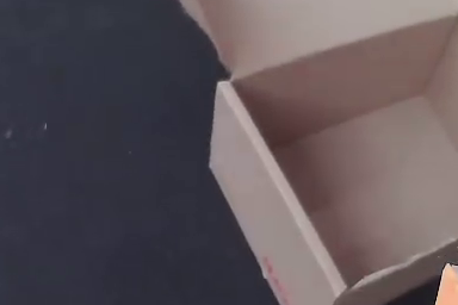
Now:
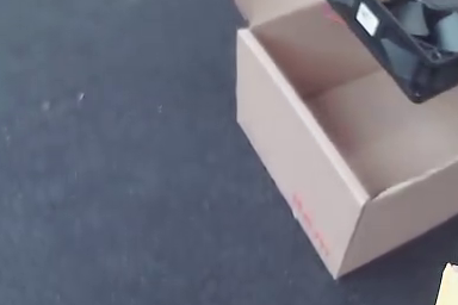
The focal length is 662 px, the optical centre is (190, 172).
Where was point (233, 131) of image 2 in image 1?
[204, 178]
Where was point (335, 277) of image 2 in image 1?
out of view
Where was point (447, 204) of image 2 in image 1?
[425, 276]
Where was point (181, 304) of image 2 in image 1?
out of view
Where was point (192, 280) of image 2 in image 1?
out of view
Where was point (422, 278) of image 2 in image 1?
out of view
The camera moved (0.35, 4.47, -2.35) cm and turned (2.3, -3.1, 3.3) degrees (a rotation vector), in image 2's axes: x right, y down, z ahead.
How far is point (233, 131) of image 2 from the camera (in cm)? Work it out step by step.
Same point in image 1: (204, 178)
Lens distortion: small
Without the rotation = (204, 178) rotated by (-2.3, 3.1, -3.3) degrees = (241, 203)
Parallax in y = 203 − 131 = 72 px
Pixels from centre = 203 − 172 = 31 px
Depth = (focal length × move down − pixels from centre × move ahead) ÷ parallax = (662 × 4.47 − 31 × (-2.35)) ÷ 72 = (2959.14 − (-72.85)) ÷ 72 = 3031.99 ÷ 72 = 42.1 cm
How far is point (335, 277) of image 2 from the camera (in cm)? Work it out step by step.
Same point in image 1: out of view, so can't triangulate
Depth by eye ≈ 36.7 cm
